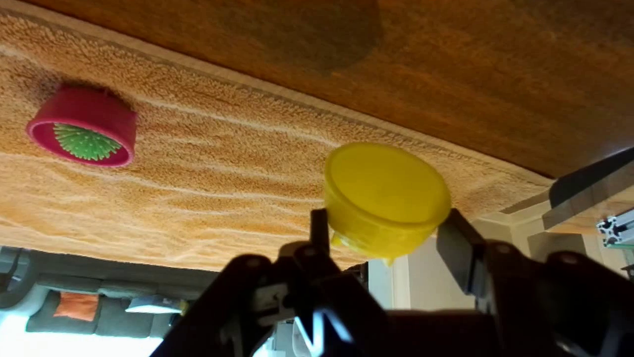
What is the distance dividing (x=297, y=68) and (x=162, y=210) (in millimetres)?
300

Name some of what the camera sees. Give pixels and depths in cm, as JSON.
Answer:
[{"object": "pink cup", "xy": [94, 106], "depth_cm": 23.0}, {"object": "green spiky ball", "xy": [86, 143], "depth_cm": 23.9}, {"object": "yellow cup", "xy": [388, 186], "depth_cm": 15.8}, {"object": "orange towel", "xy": [222, 164], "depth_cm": 31.9}]

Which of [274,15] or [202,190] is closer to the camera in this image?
[274,15]

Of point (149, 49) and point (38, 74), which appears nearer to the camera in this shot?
point (149, 49)

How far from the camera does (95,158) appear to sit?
250 mm

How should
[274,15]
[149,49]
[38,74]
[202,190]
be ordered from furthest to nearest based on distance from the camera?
[202,190]
[38,74]
[149,49]
[274,15]

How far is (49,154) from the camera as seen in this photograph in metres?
0.318

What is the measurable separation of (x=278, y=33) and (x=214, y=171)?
175 mm

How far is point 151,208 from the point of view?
0.433 metres

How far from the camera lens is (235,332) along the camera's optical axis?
9.4cm

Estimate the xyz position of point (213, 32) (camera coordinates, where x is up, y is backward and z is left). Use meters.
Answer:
(0.079, -0.192, 0.056)

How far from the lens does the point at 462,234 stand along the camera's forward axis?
0.140m

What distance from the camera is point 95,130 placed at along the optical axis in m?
0.227

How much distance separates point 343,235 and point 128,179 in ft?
0.933

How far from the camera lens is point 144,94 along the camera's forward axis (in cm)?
23.7

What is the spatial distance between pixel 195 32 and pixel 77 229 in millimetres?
465

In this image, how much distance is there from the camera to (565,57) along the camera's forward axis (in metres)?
0.201

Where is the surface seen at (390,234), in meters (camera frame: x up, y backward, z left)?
(-0.021, -0.145, -0.028)
